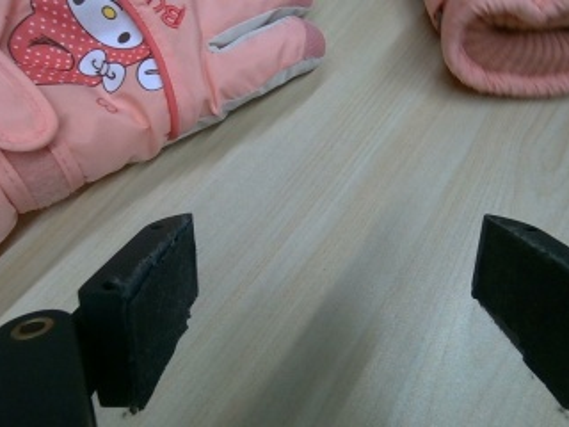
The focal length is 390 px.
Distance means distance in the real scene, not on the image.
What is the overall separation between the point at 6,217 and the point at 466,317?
156mm

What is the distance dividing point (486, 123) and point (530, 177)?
31 mm

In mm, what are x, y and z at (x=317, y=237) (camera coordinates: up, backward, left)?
(-9, -146, -13)

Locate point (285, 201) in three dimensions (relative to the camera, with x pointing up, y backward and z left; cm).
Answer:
(0.5, -15.1, -0.1)

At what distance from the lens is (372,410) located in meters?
0.123

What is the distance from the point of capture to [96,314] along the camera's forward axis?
2.53 inches

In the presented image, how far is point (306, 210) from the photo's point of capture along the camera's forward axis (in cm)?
15.1

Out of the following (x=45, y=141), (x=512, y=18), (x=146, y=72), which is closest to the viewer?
(x=45, y=141)

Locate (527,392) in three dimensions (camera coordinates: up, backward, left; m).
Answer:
(-0.061, -0.128, -0.083)

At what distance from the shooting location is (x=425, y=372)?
128 mm

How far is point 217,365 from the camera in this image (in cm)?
12.6

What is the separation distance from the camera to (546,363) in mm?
70

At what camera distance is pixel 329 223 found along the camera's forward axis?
0.149 m

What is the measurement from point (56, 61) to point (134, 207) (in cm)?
5.5

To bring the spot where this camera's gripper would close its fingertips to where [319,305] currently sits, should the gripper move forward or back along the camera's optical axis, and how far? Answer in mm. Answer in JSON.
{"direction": "forward", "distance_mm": 23}

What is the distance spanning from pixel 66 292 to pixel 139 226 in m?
0.032

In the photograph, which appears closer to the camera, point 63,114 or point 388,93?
point 63,114

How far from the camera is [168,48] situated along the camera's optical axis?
138 millimetres

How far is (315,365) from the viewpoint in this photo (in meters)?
0.127

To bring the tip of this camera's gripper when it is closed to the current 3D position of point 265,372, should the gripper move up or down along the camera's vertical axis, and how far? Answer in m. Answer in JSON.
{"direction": "down", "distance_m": 0.044}

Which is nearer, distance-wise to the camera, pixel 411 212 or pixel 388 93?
pixel 411 212

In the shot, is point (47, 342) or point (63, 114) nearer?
point (47, 342)

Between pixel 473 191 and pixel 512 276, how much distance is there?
0.291 feet

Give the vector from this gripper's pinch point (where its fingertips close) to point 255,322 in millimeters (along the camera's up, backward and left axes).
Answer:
(-30, -19, 25)

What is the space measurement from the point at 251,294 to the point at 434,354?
2.64 inches

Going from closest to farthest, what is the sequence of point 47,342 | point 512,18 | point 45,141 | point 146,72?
point 47,342 → point 45,141 → point 146,72 → point 512,18

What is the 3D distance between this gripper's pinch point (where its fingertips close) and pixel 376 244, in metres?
0.040
